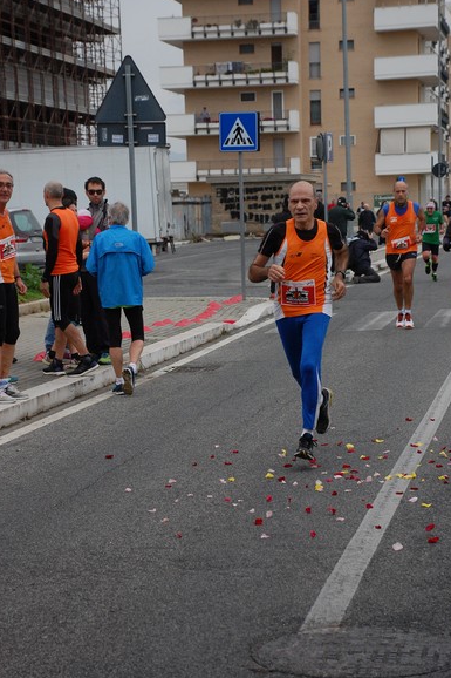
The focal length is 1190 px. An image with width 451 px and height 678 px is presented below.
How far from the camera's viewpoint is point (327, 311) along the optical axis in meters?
8.12

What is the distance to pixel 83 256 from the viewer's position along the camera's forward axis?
12299 millimetres

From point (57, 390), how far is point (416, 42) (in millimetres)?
70088

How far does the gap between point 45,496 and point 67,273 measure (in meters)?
4.91

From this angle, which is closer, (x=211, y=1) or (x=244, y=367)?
(x=244, y=367)

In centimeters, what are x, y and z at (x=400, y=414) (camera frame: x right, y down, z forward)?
(136, 59, 922)

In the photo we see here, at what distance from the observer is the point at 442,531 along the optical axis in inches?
228

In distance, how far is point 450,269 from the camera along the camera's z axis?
30112 mm

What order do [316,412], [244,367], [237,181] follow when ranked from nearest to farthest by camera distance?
[316,412] → [244,367] → [237,181]

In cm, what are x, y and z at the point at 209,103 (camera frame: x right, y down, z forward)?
(-109, -1560, 7880)

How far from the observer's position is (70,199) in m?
12.0

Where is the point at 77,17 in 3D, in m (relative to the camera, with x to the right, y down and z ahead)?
(-8.07, -17.59, 64.87)

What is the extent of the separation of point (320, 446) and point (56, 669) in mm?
4181

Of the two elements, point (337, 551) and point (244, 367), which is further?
point (244, 367)

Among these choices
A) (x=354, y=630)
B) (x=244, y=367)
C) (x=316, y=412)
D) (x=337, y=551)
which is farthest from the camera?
(x=244, y=367)

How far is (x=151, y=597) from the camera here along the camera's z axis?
4943 millimetres

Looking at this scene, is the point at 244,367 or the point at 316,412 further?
the point at 244,367

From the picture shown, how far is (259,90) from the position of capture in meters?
77.9

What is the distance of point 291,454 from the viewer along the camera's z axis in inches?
309

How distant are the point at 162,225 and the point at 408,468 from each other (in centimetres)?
3181

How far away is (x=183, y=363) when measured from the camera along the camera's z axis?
43.0ft

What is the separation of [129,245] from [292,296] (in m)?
3.26

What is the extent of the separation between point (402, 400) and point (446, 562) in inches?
183
